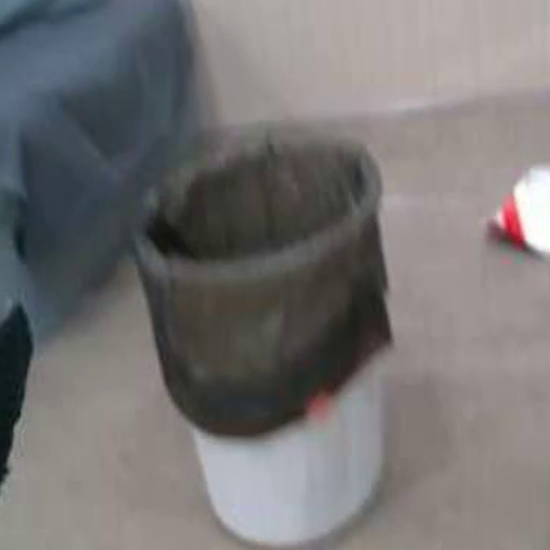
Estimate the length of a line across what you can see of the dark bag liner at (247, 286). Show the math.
Actual span ~ 20.8 cm
Endpoints: (145, 293), (385, 277)
Span in the image = sqrt((385 - 145)**2 + (293 - 277)**2) = 241 px
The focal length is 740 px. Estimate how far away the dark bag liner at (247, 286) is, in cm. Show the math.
Distance from the camera = focal length * actual span / span in the image = 740 * 20.8 / 241 = 63.9 cm
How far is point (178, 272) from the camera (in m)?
0.621
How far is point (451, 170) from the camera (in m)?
1.316
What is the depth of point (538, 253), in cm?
102.3
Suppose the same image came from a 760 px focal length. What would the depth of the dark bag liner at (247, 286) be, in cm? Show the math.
Distance from the camera = focal length * actual span / span in the image = 760 * 20.8 / 241 = 65.6 cm
